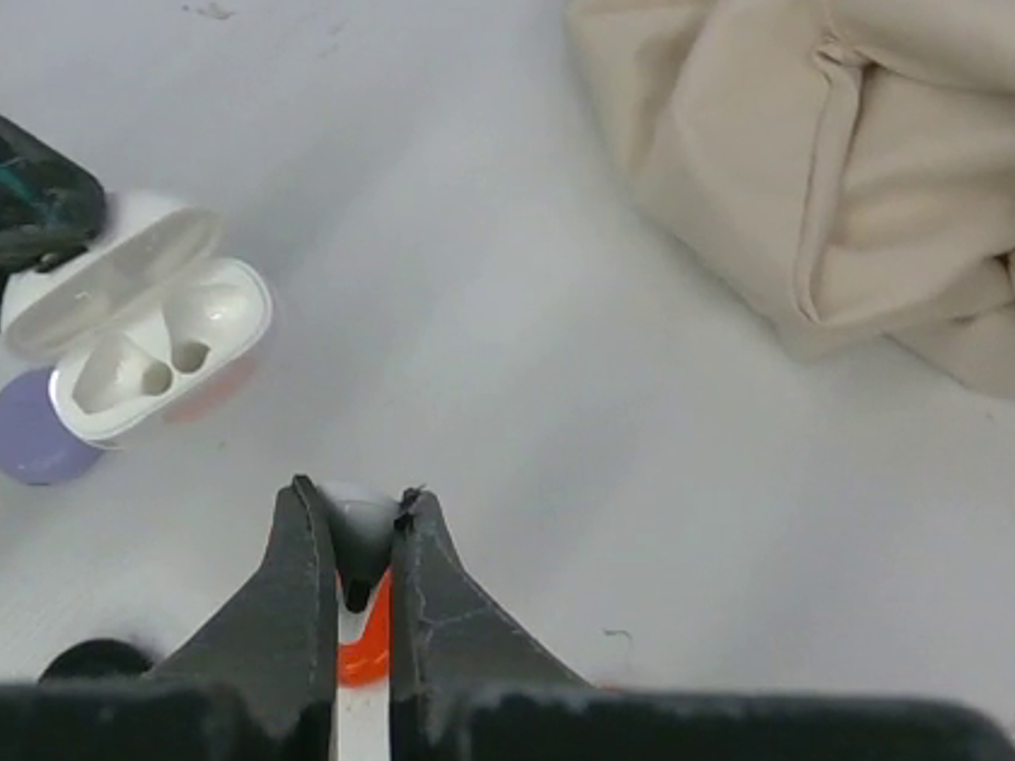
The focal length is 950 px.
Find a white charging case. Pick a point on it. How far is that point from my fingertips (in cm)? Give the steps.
Where the fingertips would meet: at (372, 508), depth ≈ 14.9 cm
White charging case: at (146, 315), depth ≈ 18.3 cm
Forward = object depth − fingertip depth = 18.3 − 14.9 = 3.4 cm
Right of the fingertips ≈ -4.4 cm
Down from the fingertips ≈ -3.4 cm
Distance = √(forward² + right² + down²) = √(3.4² + (-4.4)² + (-3.4)²) = 6.5 cm
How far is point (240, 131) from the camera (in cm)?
43.8
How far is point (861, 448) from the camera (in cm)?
34.0
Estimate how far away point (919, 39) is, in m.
0.289
